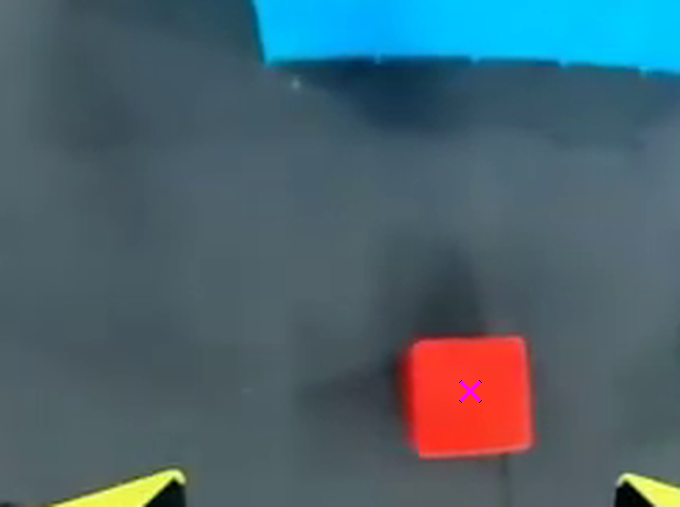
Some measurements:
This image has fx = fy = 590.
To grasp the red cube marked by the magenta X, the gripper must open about 3.3 cm.
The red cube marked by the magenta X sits 14.6 cm from the camera.
